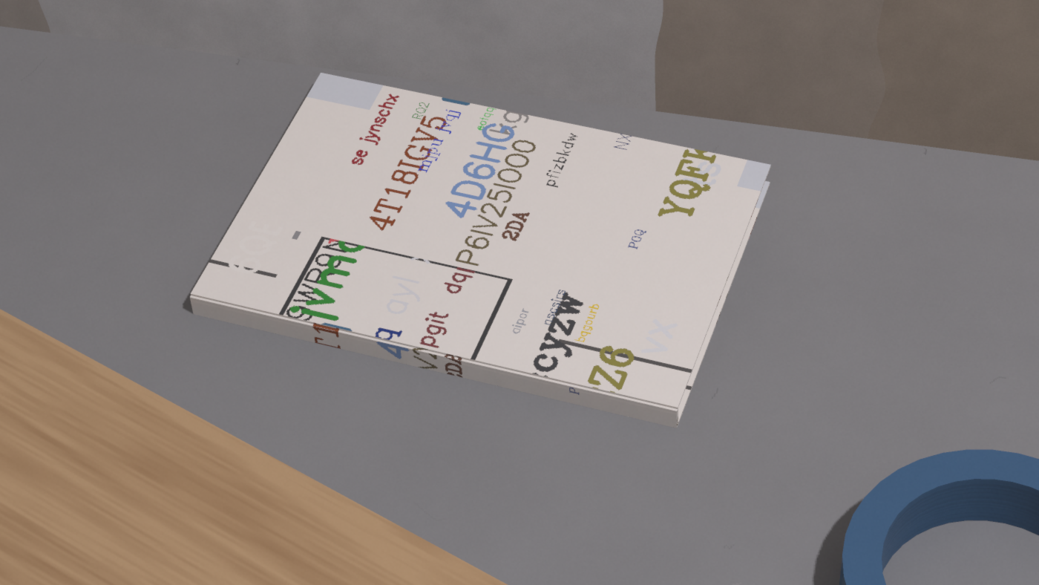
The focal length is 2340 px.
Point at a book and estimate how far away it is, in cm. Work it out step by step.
Position in the image: (490, 246)
Edges: (254, 185), (726, 297)
Size in pixels = sqrt((726 - 254)^2 + (297 - 185)^2) = 485 px
Actual size: about 20.0 cm
Depth = focal length * actual size / size in pixels = 2340 * 20.0 / 485 = 96.5 cm
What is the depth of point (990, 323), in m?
0.90
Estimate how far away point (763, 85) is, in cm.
125.1
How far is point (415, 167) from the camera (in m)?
0.96
